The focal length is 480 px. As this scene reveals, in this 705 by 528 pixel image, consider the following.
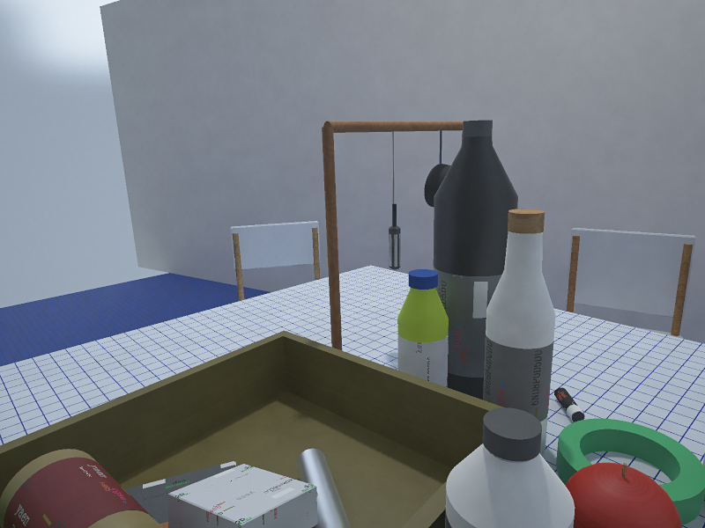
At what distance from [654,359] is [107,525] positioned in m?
0.65

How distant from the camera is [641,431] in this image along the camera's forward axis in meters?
0.45

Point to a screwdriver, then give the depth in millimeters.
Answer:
(394, 242), 657 millimeters

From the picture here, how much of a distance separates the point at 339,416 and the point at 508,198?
0.29m

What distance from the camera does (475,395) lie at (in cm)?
53.1

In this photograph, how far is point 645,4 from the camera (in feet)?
7.45

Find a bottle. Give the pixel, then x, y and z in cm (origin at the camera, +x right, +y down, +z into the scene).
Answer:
(521, 325), at (14.5, 5.3, 41.5)

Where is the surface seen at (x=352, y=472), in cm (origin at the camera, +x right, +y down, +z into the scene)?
(0.0, 19.0, 43.8)

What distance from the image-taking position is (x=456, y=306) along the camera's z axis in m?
0.51

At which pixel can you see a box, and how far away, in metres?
(244, 502), 0.327 metres

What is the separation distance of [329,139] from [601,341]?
490 millimetres

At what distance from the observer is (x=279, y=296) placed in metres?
0.95

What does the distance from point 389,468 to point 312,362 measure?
0.15 m

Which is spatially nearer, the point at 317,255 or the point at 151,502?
the point at 151,502

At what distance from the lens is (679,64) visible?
2.25 m

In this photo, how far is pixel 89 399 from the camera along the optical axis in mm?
584

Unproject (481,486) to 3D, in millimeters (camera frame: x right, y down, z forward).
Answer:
(68, 117, 254)

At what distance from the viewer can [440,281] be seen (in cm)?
52.5

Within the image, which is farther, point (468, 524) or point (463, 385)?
point (463, 385)

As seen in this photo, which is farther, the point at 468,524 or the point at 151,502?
the point at 151,502
